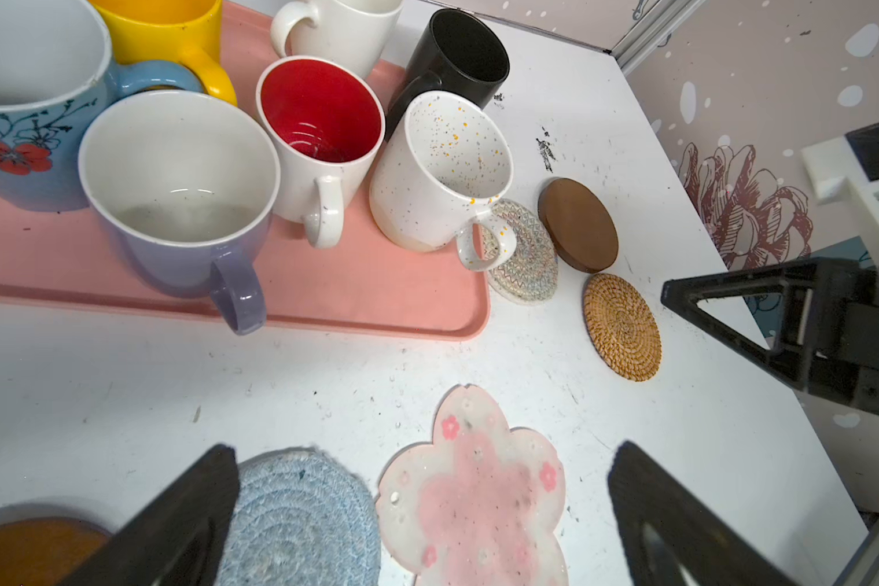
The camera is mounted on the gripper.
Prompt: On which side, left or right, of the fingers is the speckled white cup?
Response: right

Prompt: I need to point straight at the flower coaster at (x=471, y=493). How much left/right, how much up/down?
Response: right 0.038 m and down 0.186 m

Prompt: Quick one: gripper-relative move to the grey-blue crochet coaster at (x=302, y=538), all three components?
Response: left 0.066 m, down 0.153 m and forward 0.065 m

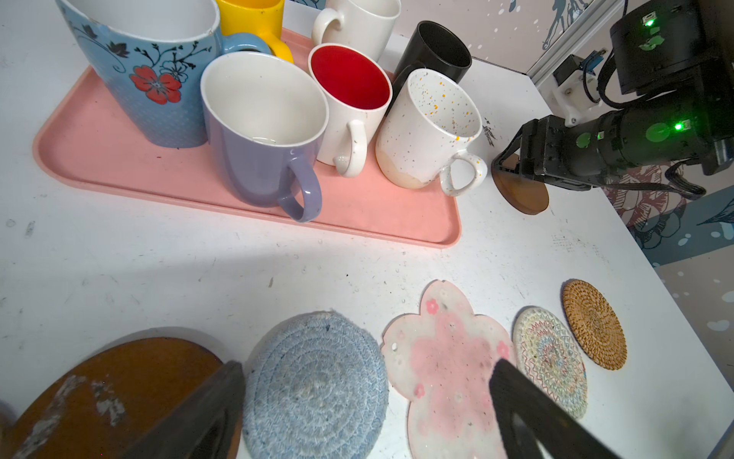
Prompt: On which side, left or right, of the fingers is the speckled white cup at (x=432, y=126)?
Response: right

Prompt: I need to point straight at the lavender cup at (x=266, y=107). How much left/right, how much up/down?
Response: left 0.087 m and up 0.071 m

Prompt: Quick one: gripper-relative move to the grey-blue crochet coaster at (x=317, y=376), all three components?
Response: left 0.035 m, down 0.096 m and forward 0.065 m

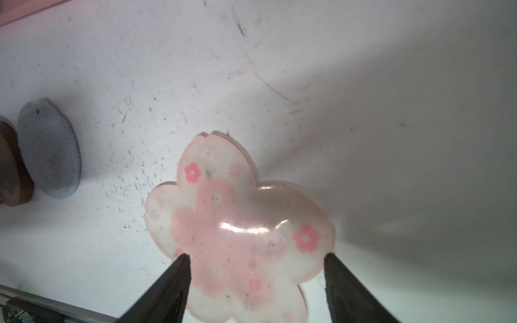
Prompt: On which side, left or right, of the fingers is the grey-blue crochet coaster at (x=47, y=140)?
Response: left

